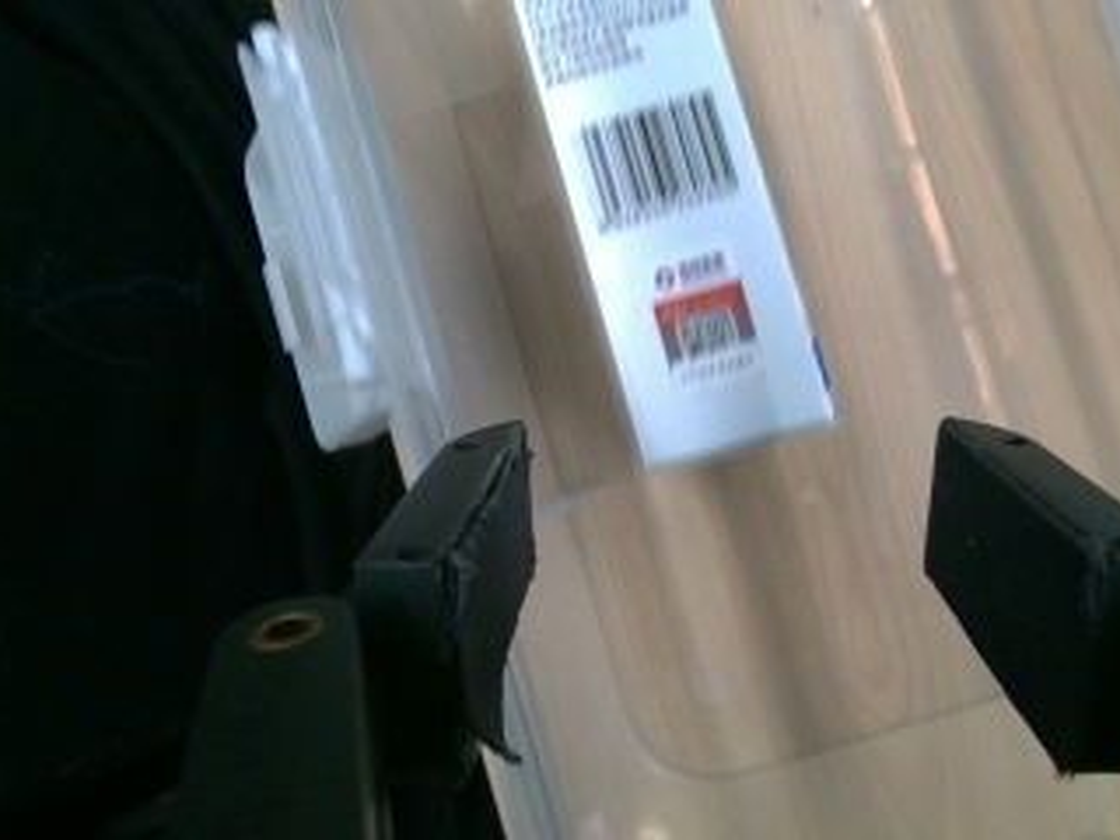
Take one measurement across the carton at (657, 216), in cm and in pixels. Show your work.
True span ≈ 3.3 cm
Edges: (583, 238), (764, 186)
Apparent span = √((764 - 583)² + (238 - 186)²) = 188 px
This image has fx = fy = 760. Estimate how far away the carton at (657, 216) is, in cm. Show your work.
Depth = focal length · true span / apparent span = 760 · 3.3 / 188 = 13.3 cm
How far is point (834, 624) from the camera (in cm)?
22.0
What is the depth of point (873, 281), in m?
0.223
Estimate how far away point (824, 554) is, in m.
0.221
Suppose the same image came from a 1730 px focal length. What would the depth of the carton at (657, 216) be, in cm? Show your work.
Depth = focal length · true span / apparent span = 1730 · 3.3 / 188 = 30.4 cm
